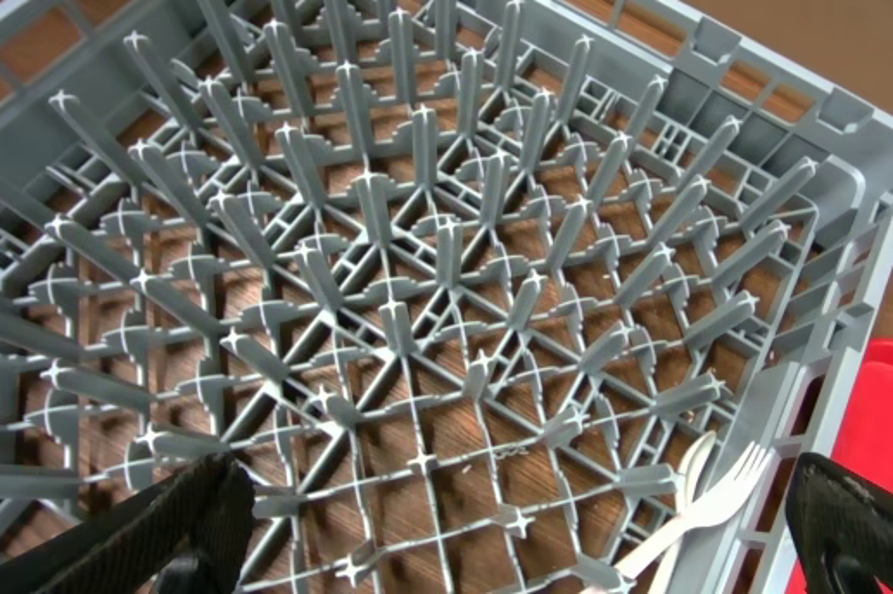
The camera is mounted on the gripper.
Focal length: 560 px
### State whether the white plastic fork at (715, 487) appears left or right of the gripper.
right

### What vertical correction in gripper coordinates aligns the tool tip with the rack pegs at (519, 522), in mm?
down by 178 mm

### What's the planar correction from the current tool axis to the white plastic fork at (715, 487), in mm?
right by 107 mm, down by 161 mm

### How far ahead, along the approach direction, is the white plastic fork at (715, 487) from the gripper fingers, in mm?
approx. 154 mm

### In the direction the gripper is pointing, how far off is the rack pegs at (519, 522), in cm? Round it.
approx. 15 cm

